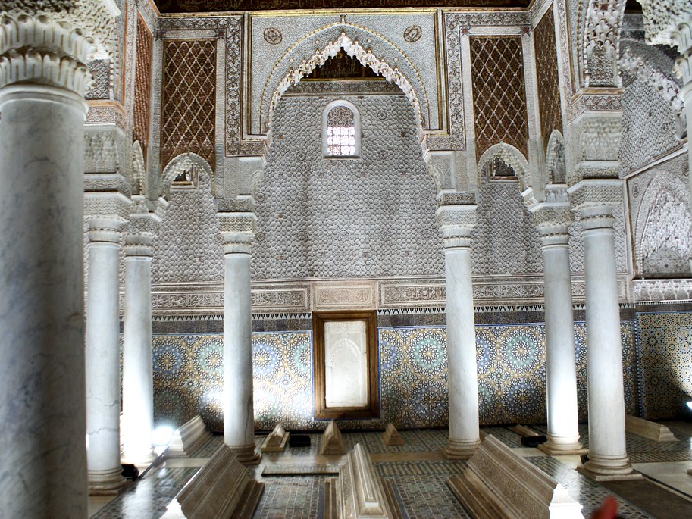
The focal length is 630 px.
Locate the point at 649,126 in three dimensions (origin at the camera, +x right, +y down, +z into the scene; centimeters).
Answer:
(458, -200, 953)

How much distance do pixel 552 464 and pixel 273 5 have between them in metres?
6.12

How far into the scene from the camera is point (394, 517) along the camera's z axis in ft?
17.2

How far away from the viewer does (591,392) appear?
6365 millimetres

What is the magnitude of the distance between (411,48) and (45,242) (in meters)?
5.56

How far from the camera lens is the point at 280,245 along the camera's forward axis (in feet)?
32.9

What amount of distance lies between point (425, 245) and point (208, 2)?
15.6ft

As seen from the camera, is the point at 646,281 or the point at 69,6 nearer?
the point at 69,6

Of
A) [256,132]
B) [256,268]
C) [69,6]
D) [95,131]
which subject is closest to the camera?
[69,6]

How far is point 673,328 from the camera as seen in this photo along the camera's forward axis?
10066 mm

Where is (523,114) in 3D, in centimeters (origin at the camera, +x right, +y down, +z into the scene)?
(212, -174, 757)

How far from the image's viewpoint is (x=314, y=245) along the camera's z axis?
10.0 meters

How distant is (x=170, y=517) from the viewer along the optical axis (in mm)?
3948

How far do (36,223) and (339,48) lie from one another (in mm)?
5331

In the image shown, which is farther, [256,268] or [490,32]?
[256,268]

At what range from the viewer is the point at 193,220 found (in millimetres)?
10107

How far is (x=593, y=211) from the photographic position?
6.47m

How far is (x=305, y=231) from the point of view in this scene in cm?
1005

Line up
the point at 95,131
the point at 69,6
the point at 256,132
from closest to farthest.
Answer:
the point at 69,6 < the point at 95,131 < the point at 256,132

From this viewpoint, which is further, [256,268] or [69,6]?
[256,268]

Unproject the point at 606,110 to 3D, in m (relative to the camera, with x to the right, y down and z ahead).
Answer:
(2.61, -1.49, 6.34)

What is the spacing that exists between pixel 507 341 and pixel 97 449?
6.21 m

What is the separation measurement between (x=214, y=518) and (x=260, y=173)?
13.1 feet
